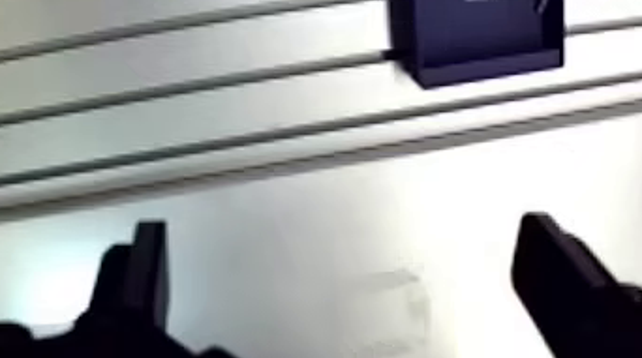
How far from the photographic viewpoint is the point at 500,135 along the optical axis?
0.59 meters

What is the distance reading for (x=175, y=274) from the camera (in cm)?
58.1

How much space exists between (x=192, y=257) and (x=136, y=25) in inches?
7.61

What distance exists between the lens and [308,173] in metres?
0.57

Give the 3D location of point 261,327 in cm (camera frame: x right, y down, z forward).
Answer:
(-5.0, 12.9, 61.9)

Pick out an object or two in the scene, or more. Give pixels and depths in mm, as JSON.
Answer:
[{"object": "black tray", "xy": [487, 27], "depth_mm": 547}]

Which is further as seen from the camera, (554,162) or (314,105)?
(554,162)

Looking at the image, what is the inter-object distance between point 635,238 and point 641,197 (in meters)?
0.05

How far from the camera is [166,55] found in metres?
0.51

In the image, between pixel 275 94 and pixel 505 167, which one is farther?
pixel 505 167

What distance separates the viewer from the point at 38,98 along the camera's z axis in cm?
50.5

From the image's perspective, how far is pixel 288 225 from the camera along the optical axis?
1.910 ft

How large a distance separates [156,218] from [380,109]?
19.5 cm

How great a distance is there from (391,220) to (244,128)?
0.15 metres

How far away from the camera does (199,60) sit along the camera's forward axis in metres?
0.52

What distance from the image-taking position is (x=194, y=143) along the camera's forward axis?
21.60 inches

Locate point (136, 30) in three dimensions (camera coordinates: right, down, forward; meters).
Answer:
(-0.134, -0.108, 0.506)

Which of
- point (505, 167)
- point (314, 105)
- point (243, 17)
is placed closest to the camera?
point (243, 17)
